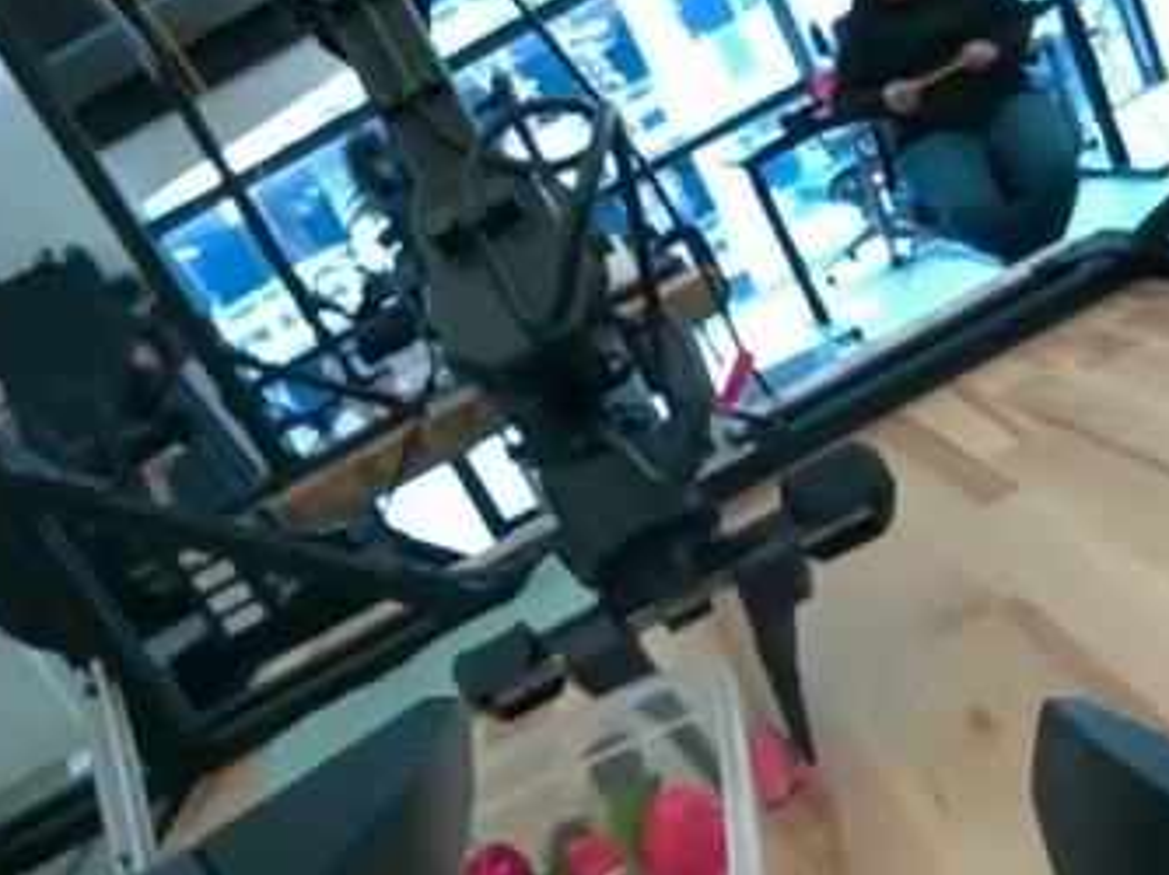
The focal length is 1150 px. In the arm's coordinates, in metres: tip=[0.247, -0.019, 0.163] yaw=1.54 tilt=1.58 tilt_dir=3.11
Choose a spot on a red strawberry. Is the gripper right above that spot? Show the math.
Red strawberry: pixel (687, 834)
Where the gripper would land: below the image
Offset right in the image: about -0.076 m
Offset up in the image: about 0.213 m
Image right, in the arm's axes = (cos(yaw), sin(yaw)) = (cos(1.54), sin(1.54)) = (0.031, 1.000)
Image up, in the arm's axes = (-sin(yaw), cos(yaw)) = (-1.000, 0.031)
Move = offset right * image right + offset up * image up = -0.076 * (0.031, 1.000) + 0.213 * (-1.000, 0.031) = (-0.215, -0.069) m
New position = tip + move = (0.247, -0.019) + (-0.215, -0.069) = (0.032, -0.088) m
Distance to move = sqrt((-0.215)^2 + (-0.069)^2) = 0.226 m
Lined up (within 0.02 m)? 0.226 >= 0.02, so no
